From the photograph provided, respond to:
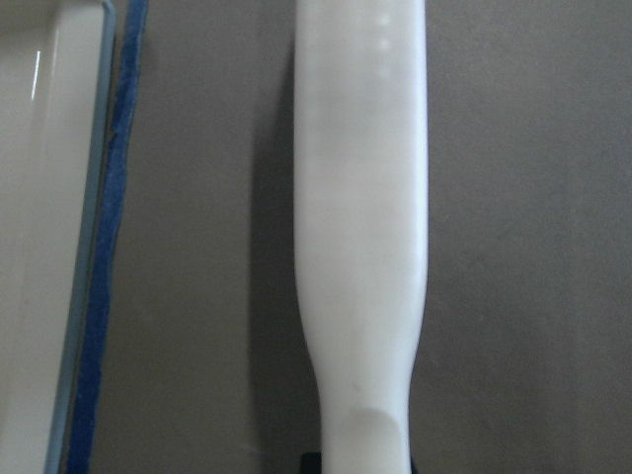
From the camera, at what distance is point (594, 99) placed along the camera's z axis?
0.203 metres

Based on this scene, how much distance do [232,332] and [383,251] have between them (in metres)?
0.086

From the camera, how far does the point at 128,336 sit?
193 millimetres

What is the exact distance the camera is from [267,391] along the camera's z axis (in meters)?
0.189

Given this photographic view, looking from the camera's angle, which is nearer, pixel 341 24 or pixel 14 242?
pixel 341 24

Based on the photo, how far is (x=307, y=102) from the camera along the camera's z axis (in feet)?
0.490

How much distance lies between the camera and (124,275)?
197 mm

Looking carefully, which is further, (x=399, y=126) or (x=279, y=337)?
(x=279, y=337)

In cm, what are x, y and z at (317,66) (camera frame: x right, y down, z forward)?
(0.0, -5.5, 14.9)

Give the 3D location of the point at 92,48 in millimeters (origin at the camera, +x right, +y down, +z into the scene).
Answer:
(-104, -86, 210)

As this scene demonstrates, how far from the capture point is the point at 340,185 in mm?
141

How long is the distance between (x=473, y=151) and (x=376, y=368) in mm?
114

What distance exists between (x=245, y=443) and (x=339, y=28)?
16.2cm

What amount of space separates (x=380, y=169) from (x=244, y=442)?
12.5 centimetres

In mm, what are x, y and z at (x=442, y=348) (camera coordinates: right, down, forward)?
(52, 47, 190)

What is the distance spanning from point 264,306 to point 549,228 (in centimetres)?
12.7

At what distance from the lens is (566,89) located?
204 mm

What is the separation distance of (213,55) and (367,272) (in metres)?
0.133

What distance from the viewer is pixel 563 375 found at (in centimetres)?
18.8

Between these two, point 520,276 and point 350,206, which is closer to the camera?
point 350,206

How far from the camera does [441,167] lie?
0.657 feet
